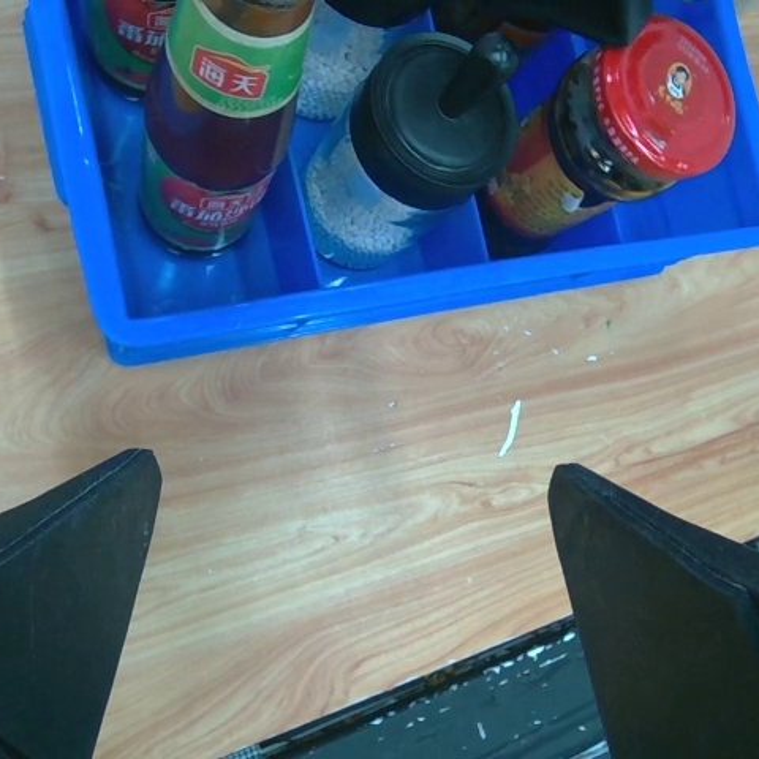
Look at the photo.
**Question:** What's the along-axis gap between the gripper tips and the blue tray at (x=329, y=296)? Reply in plain English.
**Answer:** In the gripper's forward direction, the gap from the tips to the blue tray measures 11.2 centimeters.

**Question:** How far are the fingers' ends from the red-lidded jar at (x=628, y=133)? Reply in plain English.
**Answer:** The separation between the fingertips and the red-lidded jar at (x=628, y=133) measures 18.1 centimeters.

**Question:** Give me the side offset to the blue tray, measured from the fingertips. Reply in plain English.
**Answer:** The lateral offset of the blue tray from the gripper fingertips is 1.1 centimeters left.

